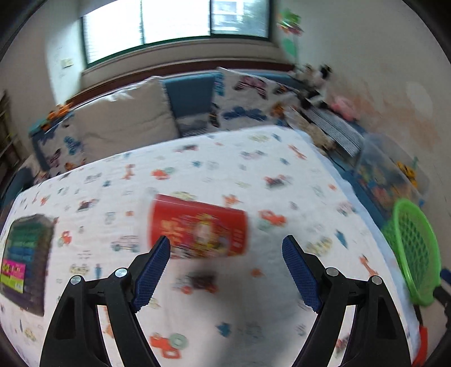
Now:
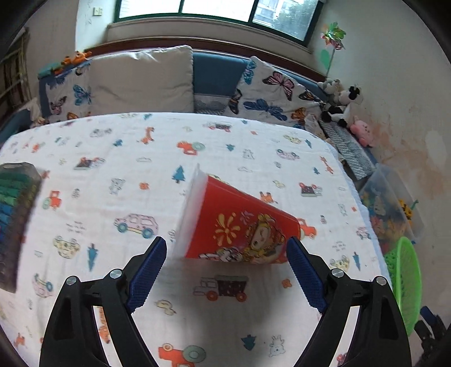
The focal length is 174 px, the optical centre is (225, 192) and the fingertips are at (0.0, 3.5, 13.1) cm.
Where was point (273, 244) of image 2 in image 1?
[218, 237]
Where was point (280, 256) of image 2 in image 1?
[232, 247]
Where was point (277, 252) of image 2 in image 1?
[226, 244]
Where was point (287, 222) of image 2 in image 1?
[232, 217]
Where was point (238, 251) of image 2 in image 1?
[188, 247]
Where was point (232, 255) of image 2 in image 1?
[187, 252]
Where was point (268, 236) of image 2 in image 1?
[210, 232]
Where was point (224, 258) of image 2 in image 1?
[182, 255]
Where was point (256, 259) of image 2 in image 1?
[208, 252]
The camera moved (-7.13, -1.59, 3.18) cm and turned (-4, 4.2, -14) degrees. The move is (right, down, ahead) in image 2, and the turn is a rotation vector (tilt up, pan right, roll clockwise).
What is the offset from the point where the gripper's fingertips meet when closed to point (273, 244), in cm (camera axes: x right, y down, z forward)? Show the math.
Match in image 1: (218, 237)
Lens distortion: small
Without the rotation = (218, 237) rotated by (4, -4.2, 14) degrees = (196, 220)
Parallax in x = 196 - 273 = -77 px
Pixels from centre = 196 - 225 = -29 px
Depth = (focal length · move right - pixels from centre · move ahead) / parallax = (174 · (-7.13) - (-29) · 3.18) / (-77) = (-1240.62 - (-92.22)) / (-77) = -1148.4 / (-77) = 14.9 cm
Right of the camera ≈ 4.4 cm
Down from the camera ≈ 4.7 cm
Offset = (right, down, depth) - fingertips = (4.4, 4.7, 14.9) - (0.0, 3.5, 13.1) = (4.4, 1.2, 1.8) cm
If I closed now, would that point be between the fingertips? maybe
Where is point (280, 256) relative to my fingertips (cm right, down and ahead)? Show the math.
Match in image 1: (232, 247)
Lens distortion: too large to triangulate
Depth ≈ 15.1 cm
Right of the camera ≈ 5.3 cm
Down from the camera ≈ 6.1 cm
Offset = (right, down, depth) - fingertips = (5.3, 6.1, 15.1) - (0.0, 3.5, 13.1) = (5.3, 2.6, 2.0) cm
If I closed now, would that point be between the fingertips? no
